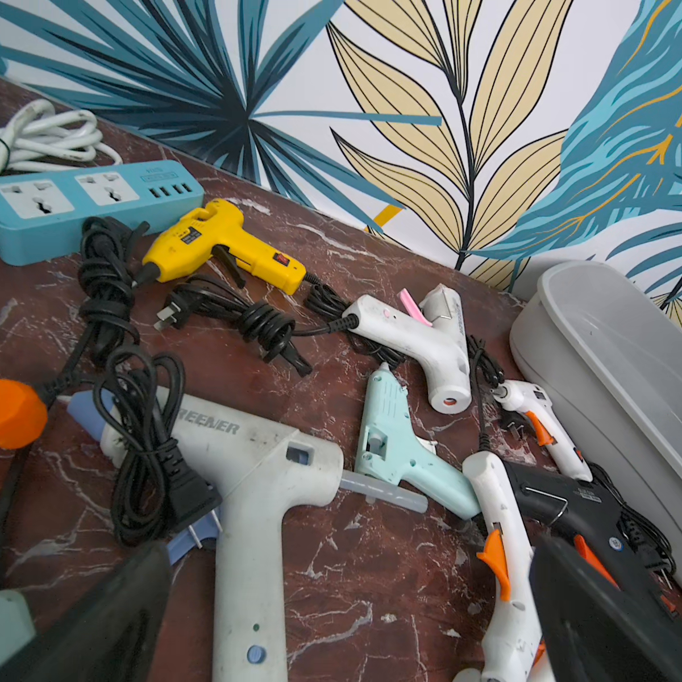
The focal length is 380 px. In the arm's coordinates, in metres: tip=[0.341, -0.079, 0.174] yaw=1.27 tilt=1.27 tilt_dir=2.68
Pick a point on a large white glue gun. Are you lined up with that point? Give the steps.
Large white glue gun: at (253, 472)
Spot straight below the gripper: (208, 640)
Error right in the picture: about 0.002 m
Error up in the picture: about 0.073 m
Picture right, in the arm's axes = (cos(yaw), sin(yaw)) = (cos(1.27), sin(1.27)) = (0.296, 0.955)
Picture up, in the arm's axes = (-sin(yaw), cos(yaw)) = (-0.955, 0.296)
Move = error right * picture right + error up * picture up = 0.002 * (0.296, 0.955) + 0.073 * (-0.955, 0.296) = (-0.069, 0.024) m
Goal = tip + move = (0.341, -0.079) + (-0.069, 0.024) = (0.272, -0.055) m
Length of the move = sqrt((-0.069)^2 + 0.024^2) = 0.073 m
Lined up (within 0.02 m)? 0.073 >= 0.02, so no
